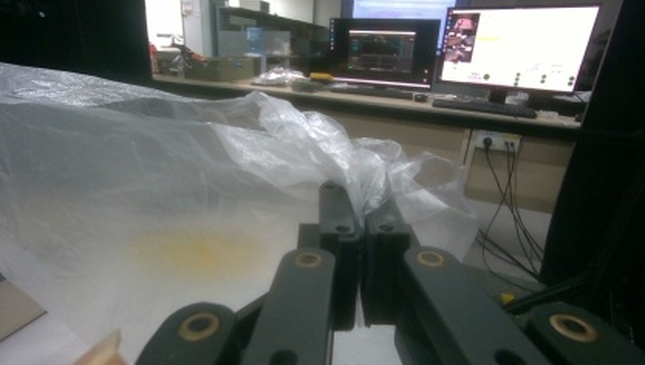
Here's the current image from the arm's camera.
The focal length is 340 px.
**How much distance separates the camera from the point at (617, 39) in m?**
0.95

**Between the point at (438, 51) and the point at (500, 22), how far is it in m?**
0.32

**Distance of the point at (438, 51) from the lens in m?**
1.79

